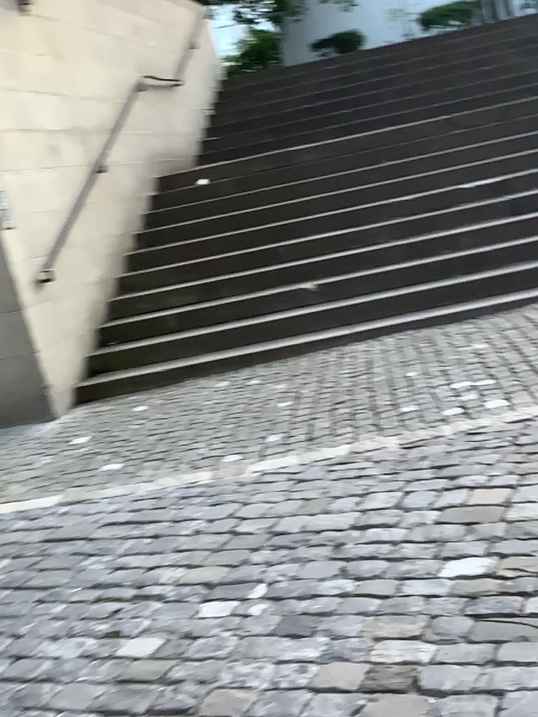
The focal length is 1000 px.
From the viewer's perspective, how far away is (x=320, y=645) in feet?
9.17

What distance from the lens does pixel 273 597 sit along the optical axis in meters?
3.19

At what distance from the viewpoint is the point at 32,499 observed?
5012 mm

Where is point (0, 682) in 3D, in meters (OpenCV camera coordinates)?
(-0.81, 0.98, 3.03)

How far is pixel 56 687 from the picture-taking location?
2909 millimetres

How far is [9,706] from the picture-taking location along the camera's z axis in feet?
9.42

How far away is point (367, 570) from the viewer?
322 cm

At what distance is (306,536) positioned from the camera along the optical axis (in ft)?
12.0

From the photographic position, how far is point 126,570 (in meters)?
3.73

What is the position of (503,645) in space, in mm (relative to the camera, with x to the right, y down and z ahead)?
(600, 735, 2522)

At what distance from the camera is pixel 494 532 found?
3.24 metres
